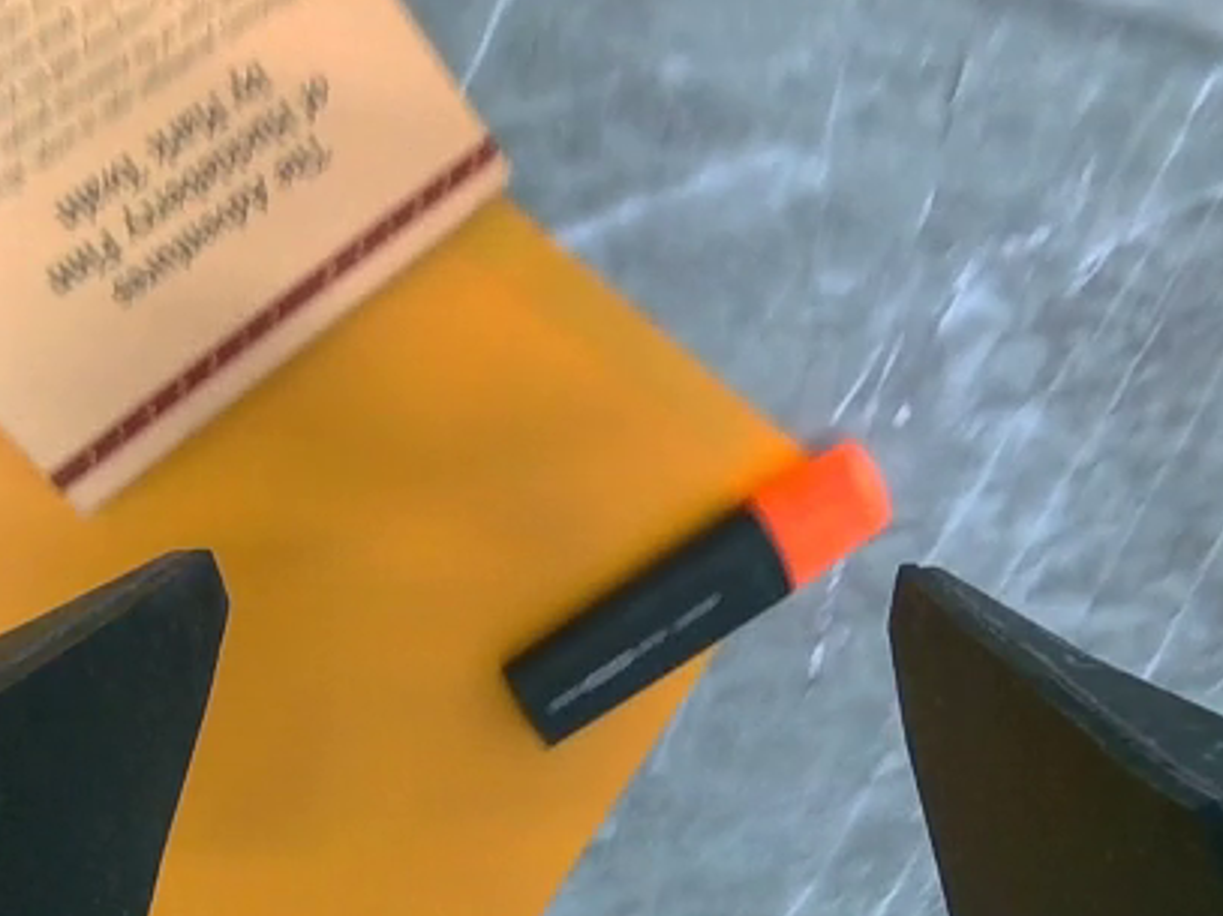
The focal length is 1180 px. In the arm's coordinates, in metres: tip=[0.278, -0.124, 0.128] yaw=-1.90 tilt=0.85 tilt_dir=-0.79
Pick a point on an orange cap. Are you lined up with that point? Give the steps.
Orange cap: pixel (824, 506)
Going straight down, the gripper lands at: (329, 456)
Gap right in the picture ≈ 0.118 m
Gap up in the picture ≈ -0.017 m
Picture right, in the arm's axes = (cos(yaw), sin(yaw)) = (cos(-1.90), sin(-1.90)) = (-0.323, -0.946)
Picture up, in the arm's axes = (-sin(yaw), cos(yaw)) = (0.946, -0.323)
Move = gap right * picture right + gap up * picture up = 0.118 * (-0.323, -0.946) + (-0.017) * (0.946, -0.323) = (-0.054, -0.106) m
Goal = tip + move = (0.278, -0.124) + (-0.054, -0.106) = (0.224, -0.230) m
Distance to move = sqrt((-0.054)^2 + (-0.106)^2) = 0.119 m
Lined up (within 0.02 m)? 0.119 >= 0.02, so no
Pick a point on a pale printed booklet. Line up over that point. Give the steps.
Pale printed booklet: pixel (37, 52)
Going straight down, the gripper lands at: (329, 456)
Gap right in the picture ≈ -0.055 m
Gap up in the picture ≈ 0.076 m
Picture right, in the arm's axes = (cos(yaw), sin(yaw)) = (cos(-1.90), sin(-1.90)) = (-0.323, -0.946)
Picture up, in the arm's axes = (-sin(yaw), cos(yaw)) = (0.946, -0.323)
Move = gap right * picture right + gap up * picture up = -0.055 * (-0.323, -0.946) + 0.076 * (0.946, -0.323) = (0.090, 0.027) m
Goal = tip + move = (0.278, -0.124) + (0.090, 0.027) = (0.368, -0.097) m
Distance to move = sqrt(0.090^2 + 0.027^2) = 0.094 m
Lined up before moving (within 0.02 m)? 0.094 >= 0.02, so no
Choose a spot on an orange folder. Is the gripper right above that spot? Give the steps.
Orange folder: pixel (247, 653)
Going straight down, the gripper lands at: (329, 456)
Gap right in the picture ≈ -0.019 m
Gap up in the picture ≈ -0.041 m
Picture right, in the arm's axes = (cos(yaw), sin(yaw)) = (cos(-1.90), sin(-1.90)) = (-0.323, -0.946)
Picture up, in the arm's axes = (-sin(yaw), cos(yaw)) = (0.946, -0.323)
Move = gap right * picture right + gap up * picture up = -0.019 * (-0.323, -0.946) + (-0.041) * (0.946, -0.323) = (-0.033, 0.031) m
Goal = tip + move = (0.278, -0.124) + (-0.033, 0.031) = (0.245, -0.093) m
Distance to move = sqrt((-0.033)^2 + 0.031^2) = 0.045 m
Lined up (within 0.02 m)? 0.045 >= 0.02, so no
